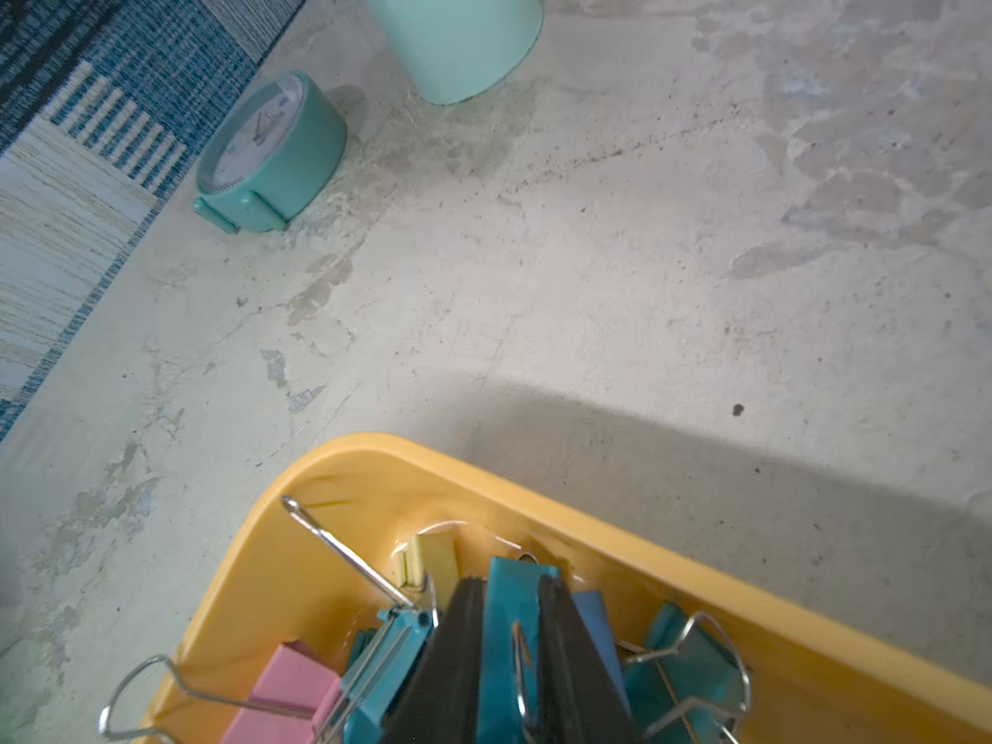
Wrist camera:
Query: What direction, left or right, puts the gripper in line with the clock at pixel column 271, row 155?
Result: Going by the photo, left.
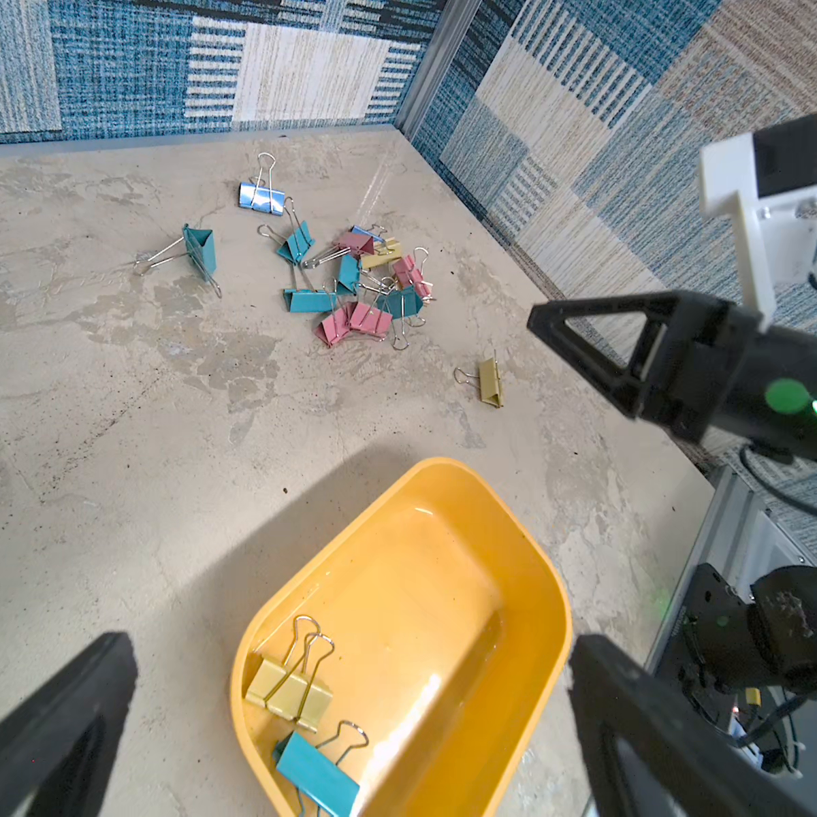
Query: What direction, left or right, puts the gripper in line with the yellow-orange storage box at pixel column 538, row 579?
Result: Going by the photo, right.
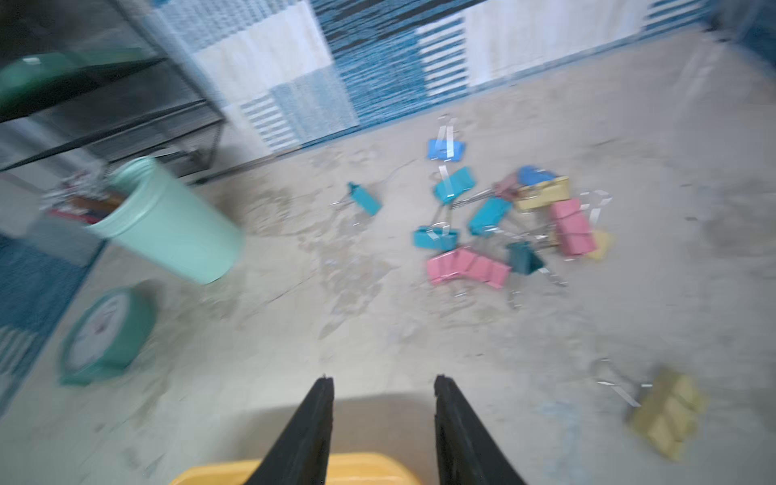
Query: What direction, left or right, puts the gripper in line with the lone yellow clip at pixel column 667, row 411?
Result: Going by the photo, right.
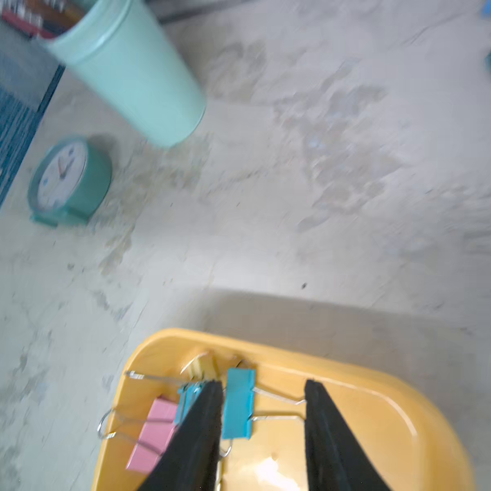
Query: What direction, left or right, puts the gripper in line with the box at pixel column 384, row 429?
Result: Going by the photo, right.
